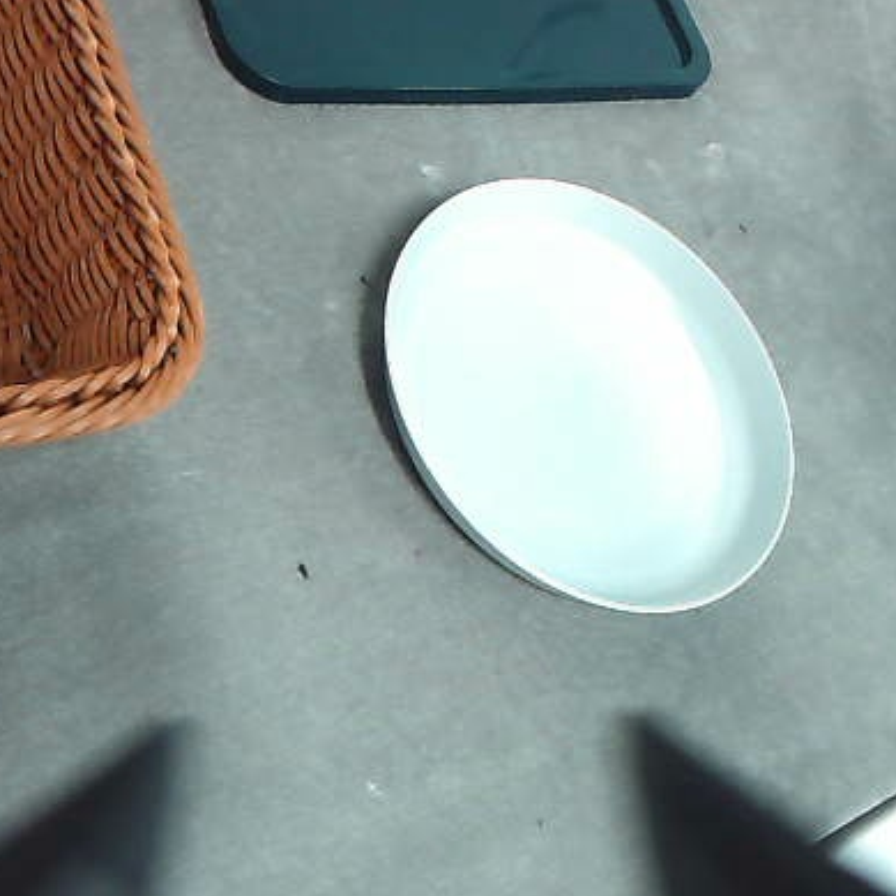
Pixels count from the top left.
In this image, is the white plate narrower than 10 centimeters? (yes/no)
No
Estimate the distance from the camera to the white plate.
42.0 centimeters
What's the depth to the wicker basket?
31.8 centimeters
